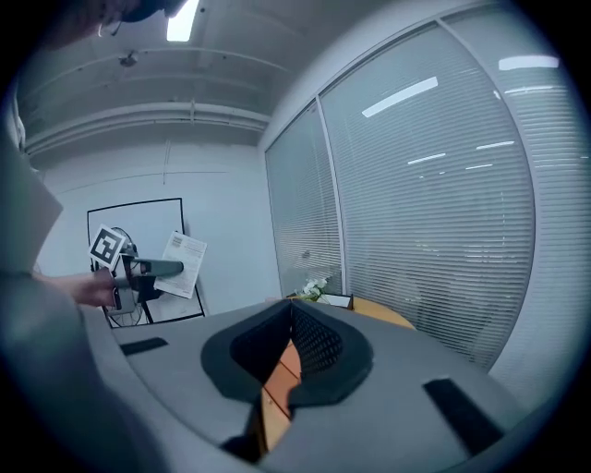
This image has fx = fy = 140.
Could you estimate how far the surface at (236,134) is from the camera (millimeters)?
That's 2146 mm.

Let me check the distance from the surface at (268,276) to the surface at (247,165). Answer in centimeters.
Estimated: 195 cm.

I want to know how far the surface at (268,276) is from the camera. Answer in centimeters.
Depth: 229 cm.

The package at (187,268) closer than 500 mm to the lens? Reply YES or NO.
YES

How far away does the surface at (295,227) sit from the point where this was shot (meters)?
Roughly 1.63 m.

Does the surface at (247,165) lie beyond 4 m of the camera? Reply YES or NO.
NO

